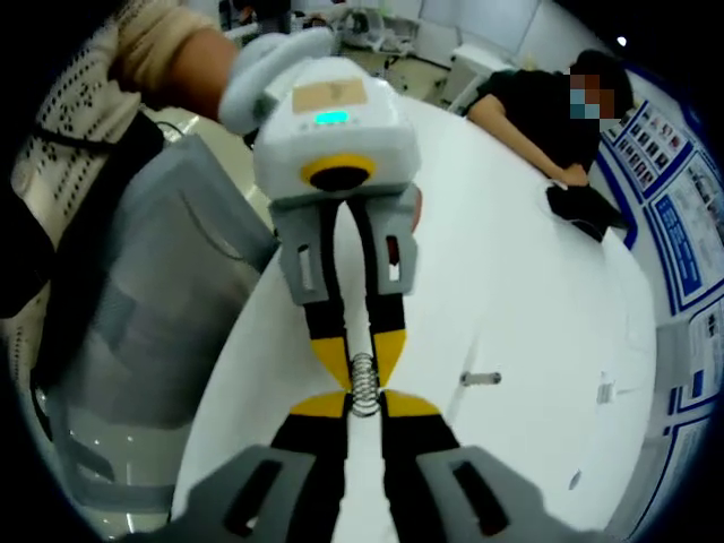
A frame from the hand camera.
I need to know which of the spot at pixel <507, 324> and the spot at pixel <456, 395> is farther from the camera.
spot at pixel <507, 324>

Verify: the spot at pixel <385, 372> has smaller depth from the camera than the spot at pixel <500, 135>. Return a boolean.
True

I want to know how far the spot at pixel <235, 430> is from the camera. I need it in centimetres. Digits only.
17.8

Tell me the distance from the viewpoint to the spot at pixel <401, 328>. I need it in centimetres. Digits only.
14.0

I'd like the distance from the camera to the spot at pixel <438, 279>. I need it in centimetres. Digits only.
27.1

I want to know how far the spot at pixel <401, 328> is from the spot at pixel <385, 372>. I need it in centimetres. Digits only.
3.1

